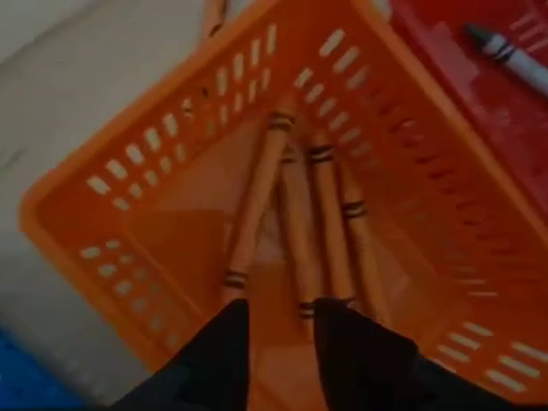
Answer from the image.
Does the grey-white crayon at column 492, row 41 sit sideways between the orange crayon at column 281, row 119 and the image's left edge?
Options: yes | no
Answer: no
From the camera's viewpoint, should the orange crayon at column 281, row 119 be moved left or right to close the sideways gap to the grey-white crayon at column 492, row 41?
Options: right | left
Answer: right
